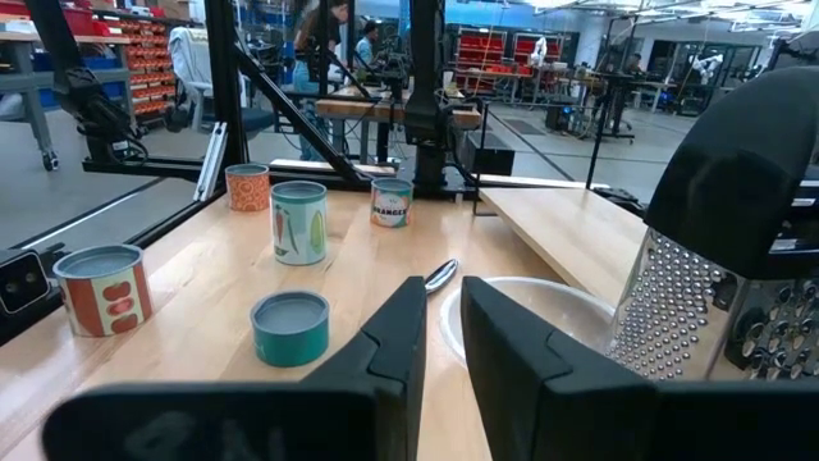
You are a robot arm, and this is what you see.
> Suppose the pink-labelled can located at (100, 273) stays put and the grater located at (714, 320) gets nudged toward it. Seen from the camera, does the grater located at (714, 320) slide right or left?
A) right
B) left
B
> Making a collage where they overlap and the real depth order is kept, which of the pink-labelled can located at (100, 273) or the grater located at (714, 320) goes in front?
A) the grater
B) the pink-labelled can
A
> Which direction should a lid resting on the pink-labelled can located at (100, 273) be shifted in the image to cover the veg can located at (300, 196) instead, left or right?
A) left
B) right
B
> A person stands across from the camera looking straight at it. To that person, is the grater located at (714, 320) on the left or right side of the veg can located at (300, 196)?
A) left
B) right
A
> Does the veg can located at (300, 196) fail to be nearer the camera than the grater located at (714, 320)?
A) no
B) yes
B
